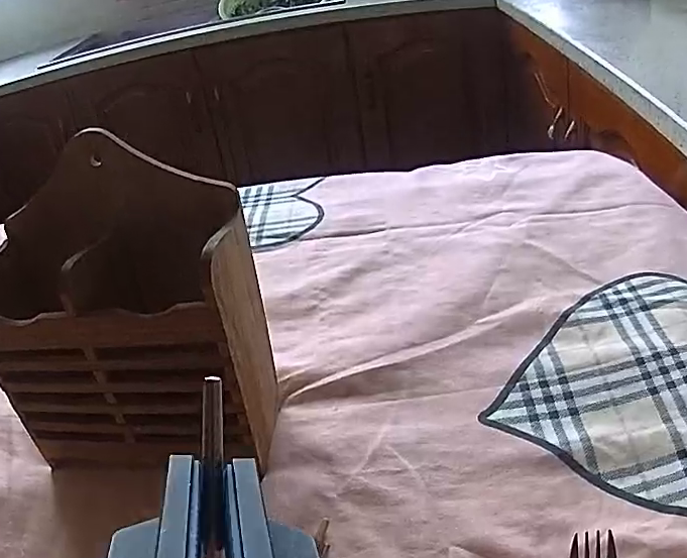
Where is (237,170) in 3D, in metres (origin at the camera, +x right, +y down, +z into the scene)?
(-0.264, -0.278, 1.550)

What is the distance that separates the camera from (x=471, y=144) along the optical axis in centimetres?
150.7

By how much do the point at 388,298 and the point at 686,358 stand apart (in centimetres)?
21.9

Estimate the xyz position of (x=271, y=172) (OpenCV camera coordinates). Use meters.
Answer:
(-0.176, -0.271, 1.553)

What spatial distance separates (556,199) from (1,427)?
1.644 ft

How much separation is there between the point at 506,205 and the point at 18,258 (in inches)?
16.25

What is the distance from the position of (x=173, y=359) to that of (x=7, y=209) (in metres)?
1.581

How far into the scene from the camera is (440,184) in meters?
0.613

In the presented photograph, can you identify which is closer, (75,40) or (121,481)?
(121,481)

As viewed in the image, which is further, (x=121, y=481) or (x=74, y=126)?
(x=74, y=126)

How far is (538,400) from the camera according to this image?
1.165 ft

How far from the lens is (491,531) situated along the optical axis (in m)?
0.285

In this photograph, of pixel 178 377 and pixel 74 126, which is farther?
pixel 74 126

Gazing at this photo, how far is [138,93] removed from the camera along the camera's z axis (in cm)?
142.0

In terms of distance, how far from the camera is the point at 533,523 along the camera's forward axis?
0.935 ft

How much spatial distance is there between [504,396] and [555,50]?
82.1 cm

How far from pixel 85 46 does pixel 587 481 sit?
5.810ft

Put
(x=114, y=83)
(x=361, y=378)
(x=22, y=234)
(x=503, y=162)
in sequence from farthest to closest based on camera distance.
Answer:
(x=114, y=83) > (x=503, y=162) > (x=361, y=378) > (x=22, y=234)

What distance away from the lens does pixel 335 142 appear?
1513 millimetres

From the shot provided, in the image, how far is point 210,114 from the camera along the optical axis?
1.461m

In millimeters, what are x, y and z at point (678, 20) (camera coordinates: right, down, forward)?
(653, -475, 972)

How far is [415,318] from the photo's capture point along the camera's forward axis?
431 millimetres

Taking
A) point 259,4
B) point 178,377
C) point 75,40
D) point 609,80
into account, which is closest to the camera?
point 178,377
